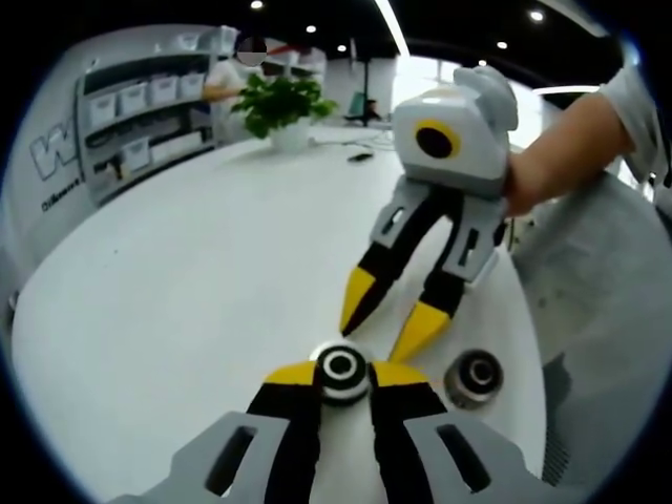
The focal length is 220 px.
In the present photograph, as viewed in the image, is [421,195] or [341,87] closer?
[421,195]

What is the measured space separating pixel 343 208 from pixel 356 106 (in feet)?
6.087

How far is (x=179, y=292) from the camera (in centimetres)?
18.2

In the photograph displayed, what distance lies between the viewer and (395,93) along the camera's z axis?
367.8 cm

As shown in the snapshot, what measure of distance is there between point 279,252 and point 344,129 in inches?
57.66

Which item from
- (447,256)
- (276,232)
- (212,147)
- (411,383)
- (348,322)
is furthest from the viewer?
(212,147)

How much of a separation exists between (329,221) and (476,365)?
24.3 centimetres

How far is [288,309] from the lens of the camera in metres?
0.177

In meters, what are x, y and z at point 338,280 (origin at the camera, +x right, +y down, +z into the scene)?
(-0.002, 0.022, 0.205)

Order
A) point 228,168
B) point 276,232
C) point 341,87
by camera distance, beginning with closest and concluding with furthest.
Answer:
1. point 276,232
2. point 228,168
3. point 341,87

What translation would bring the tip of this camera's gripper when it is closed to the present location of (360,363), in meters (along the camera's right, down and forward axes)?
(0.008, 0.005, 0.006)

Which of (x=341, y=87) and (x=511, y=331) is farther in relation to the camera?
(x=341, y=87)

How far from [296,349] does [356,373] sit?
0.051 meters

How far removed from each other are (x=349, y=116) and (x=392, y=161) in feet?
4.853

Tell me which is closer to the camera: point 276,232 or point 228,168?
point 276,232

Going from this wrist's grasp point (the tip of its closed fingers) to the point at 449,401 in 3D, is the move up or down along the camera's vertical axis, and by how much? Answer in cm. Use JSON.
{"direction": "down", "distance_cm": 3.7}

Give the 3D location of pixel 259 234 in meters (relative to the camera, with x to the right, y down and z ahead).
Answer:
(-0.102, -0.028, 0.268)

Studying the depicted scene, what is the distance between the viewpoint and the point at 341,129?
138.7cm

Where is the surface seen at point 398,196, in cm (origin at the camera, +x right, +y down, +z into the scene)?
(4.5, -4.7, 16.5)

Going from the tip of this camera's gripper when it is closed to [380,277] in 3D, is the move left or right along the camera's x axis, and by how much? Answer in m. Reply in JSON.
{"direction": "right", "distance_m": 0.023}

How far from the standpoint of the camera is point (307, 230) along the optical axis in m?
0.277

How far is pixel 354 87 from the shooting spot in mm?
3656

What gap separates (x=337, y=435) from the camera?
0.325ft

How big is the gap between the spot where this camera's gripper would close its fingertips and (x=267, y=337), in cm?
7.0

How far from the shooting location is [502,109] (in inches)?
3.15

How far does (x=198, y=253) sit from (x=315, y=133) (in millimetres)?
1149

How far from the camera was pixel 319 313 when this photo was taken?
175 millimetres
